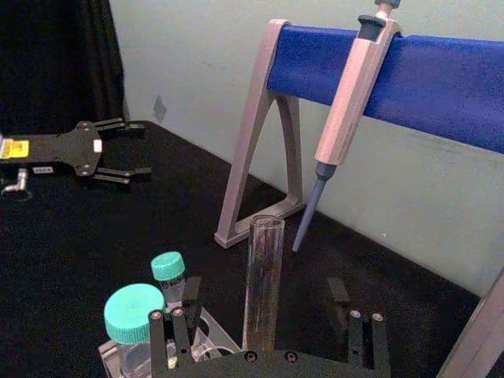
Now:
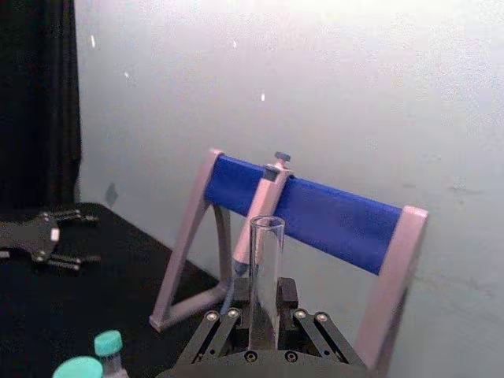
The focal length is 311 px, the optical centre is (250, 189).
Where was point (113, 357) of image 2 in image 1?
[176, 282]
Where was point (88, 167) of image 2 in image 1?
[132, 82]
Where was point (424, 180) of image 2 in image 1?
out of view
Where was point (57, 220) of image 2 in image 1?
[99, 130]
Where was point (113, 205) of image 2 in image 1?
[162, 121]
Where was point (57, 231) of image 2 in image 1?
[99, 142]
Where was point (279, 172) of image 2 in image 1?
[383, 25]
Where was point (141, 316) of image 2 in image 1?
[204, 232]
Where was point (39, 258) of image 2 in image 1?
[84, 172]
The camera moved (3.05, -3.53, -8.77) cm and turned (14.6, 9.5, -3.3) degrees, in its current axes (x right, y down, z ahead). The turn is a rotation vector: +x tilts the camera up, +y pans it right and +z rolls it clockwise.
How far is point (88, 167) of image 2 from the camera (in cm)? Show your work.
Match in image 1: (132, 82)
Lens distortion: small
Without the rotation = (132, 82) rotated by (-14.6, -9.5, 3.3) degrees = (82, 152)
Disparity in y = 152 - 167 = -15 px
Pixels from centre = 152 - 189 = -37 px
Depth = (focal length · move down - pixels from centre · move ahead) / disparity = (311 · (-3.53) - (-37) · (-8.77)) / (-15) = (-1097.83 - 324.49) / (-15) = -1422.32 / (-15) = 94.8 cm
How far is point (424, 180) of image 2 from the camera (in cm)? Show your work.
Match in image 1: out of view, so can't triangulate
Depth by eye ≈ 37.8 cm
